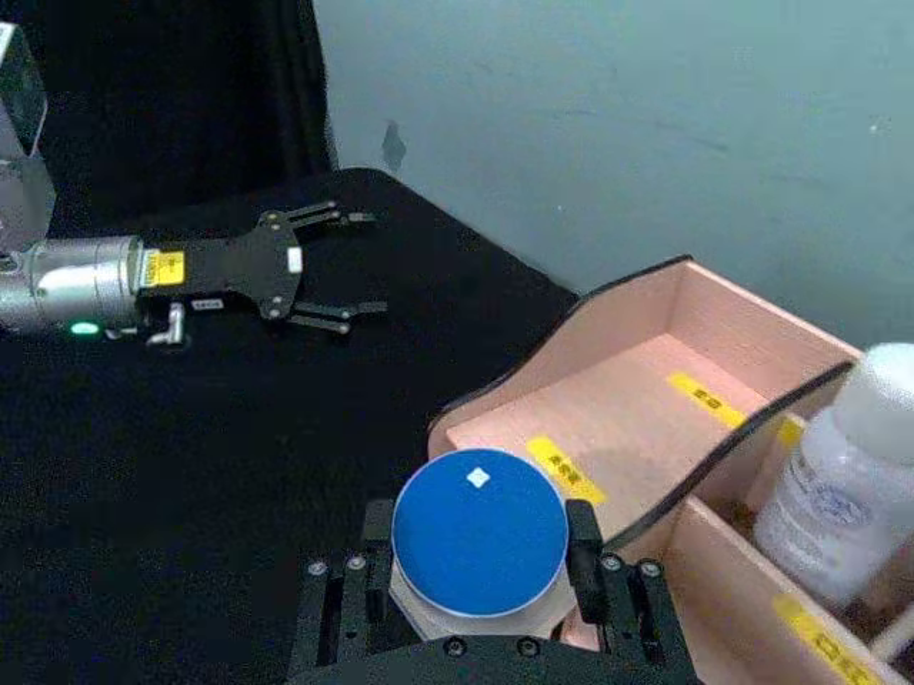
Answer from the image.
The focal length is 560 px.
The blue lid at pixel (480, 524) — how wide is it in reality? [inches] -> Around 1.8 in across.
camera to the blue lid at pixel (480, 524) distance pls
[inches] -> Somewhere near 5.9 in.
